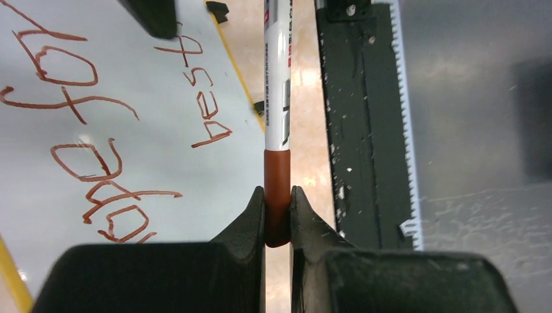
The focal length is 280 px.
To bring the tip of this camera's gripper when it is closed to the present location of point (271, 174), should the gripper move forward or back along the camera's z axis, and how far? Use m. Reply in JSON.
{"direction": "back", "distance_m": 0.036}

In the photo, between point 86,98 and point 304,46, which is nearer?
point 86,98

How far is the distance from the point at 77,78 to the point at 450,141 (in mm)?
475

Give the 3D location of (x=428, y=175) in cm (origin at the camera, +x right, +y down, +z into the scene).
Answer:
(22.6, 2.9, 42.6)

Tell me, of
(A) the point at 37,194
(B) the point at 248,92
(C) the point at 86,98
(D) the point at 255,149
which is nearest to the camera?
(A) the point at 37,194

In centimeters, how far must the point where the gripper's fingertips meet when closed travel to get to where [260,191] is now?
2.3

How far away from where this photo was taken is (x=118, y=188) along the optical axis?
0.671 feet

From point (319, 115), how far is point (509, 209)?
0.341 m

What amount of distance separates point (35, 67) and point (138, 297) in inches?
9.03

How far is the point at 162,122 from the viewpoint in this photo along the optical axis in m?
0.253

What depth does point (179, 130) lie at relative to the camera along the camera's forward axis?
26.6 centimetres

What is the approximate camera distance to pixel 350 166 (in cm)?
41.4

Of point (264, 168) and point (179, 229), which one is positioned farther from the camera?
point (179, 229)

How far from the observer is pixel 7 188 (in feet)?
0.518

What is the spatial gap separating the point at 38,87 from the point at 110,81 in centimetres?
4.9

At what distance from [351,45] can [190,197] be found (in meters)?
0.323

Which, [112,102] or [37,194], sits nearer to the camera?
[37,194]

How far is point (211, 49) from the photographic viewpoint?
1.130ft

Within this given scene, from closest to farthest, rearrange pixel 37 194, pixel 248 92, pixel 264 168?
pixel 264 168, pixel 37 194, pixel 248 92

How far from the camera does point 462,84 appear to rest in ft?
1.443

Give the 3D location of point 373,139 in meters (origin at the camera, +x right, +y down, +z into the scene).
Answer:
(0.139, -0.025, 0.417)

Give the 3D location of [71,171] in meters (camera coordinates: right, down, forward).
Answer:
(-0.139, 0.010, 0.185)

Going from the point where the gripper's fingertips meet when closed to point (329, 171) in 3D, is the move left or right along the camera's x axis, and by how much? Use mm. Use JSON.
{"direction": "right", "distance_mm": 71}

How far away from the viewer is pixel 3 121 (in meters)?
0.166

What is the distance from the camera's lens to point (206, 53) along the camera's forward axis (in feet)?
1.096

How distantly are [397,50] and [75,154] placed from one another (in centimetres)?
42.8

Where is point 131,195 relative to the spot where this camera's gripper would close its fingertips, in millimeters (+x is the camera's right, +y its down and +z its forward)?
(-112, 10, 61)
